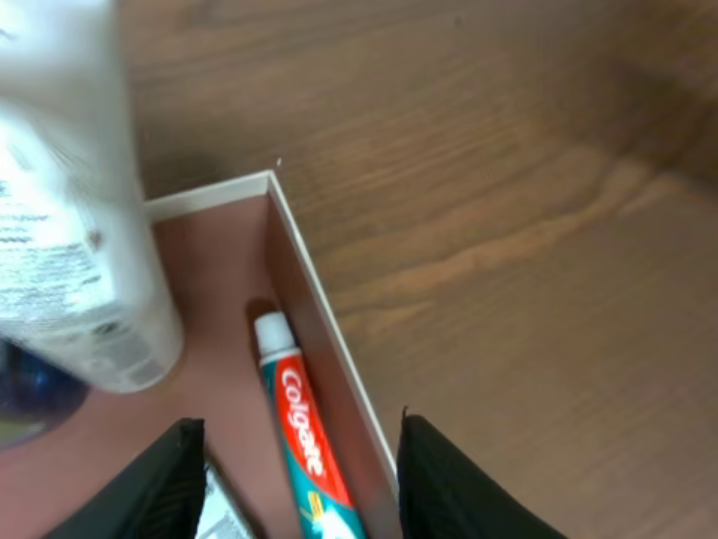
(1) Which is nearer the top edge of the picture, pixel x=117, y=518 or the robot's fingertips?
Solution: The robot's fingertips are closer to the top edge than pixel x=117, y=518.
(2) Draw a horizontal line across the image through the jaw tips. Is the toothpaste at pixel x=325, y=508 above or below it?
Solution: The toothpaste at pixel x=325, y=508 appears below the jaw tips in the image.
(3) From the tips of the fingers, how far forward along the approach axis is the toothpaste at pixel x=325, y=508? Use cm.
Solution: Estimated 7 centimeters.
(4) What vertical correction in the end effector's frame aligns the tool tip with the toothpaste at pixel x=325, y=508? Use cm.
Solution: It's 11 centimeters down in the gripper's frame.
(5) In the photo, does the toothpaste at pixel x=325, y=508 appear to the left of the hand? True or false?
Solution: false
